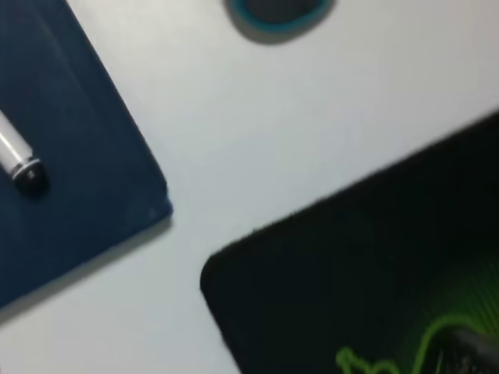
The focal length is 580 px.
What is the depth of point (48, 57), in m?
0.284
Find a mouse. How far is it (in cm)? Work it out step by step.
Position in the image: (274, 16)
Endpoints: (240, 16), (323, 16)
Apparent span = 323 - 240 = 83 px
Actual span: about 4.4 cm
Distance from the camera = focal length * actual span / apparent span = 580 * 4.4 / 83 = 30.7 cm
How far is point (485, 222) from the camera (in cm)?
29.5
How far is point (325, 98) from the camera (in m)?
0.297
